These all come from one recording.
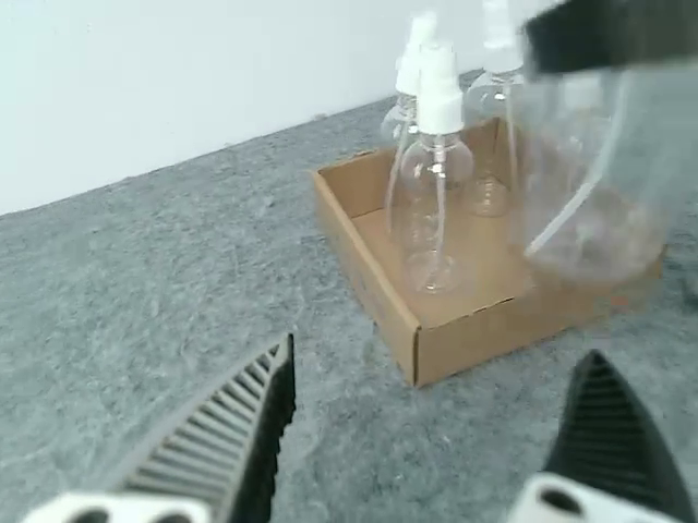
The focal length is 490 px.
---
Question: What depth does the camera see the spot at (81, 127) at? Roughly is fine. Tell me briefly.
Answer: Maybe 43 cm.

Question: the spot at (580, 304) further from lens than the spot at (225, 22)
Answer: No

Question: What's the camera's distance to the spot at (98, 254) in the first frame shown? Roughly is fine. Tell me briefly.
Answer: About 39 cm from the camera.

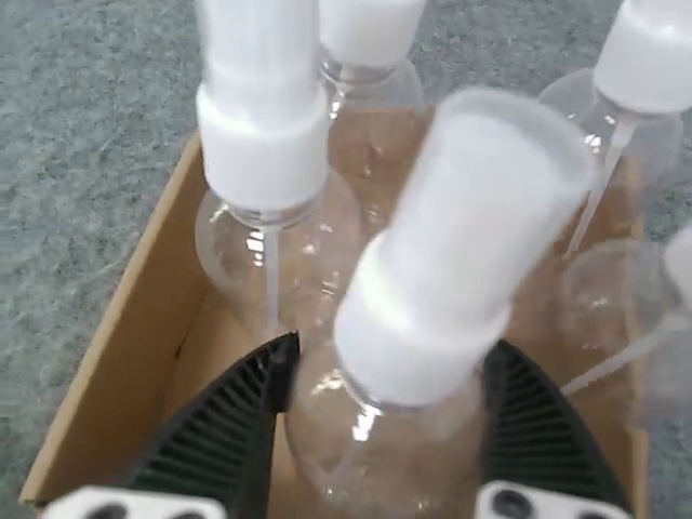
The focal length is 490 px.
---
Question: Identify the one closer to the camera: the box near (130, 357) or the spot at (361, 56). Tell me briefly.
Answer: Should be the spot at (361, 56).

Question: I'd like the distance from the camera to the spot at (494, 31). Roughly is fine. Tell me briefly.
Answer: Looks like 29 cm.

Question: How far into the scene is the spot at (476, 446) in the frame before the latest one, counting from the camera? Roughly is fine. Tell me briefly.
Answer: Maybe 25 cm.

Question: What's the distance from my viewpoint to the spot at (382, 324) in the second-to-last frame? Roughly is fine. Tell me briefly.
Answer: About 28 cm.

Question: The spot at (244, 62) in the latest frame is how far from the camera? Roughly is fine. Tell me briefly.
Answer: Estimated at 7 cm.

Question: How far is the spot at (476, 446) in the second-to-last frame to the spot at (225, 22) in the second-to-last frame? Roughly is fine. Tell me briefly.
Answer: Approximately 39 cm.

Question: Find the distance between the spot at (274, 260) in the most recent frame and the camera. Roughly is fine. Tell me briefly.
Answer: It's about 11 cm away.

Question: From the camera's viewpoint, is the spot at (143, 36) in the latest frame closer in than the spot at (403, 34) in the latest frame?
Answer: No

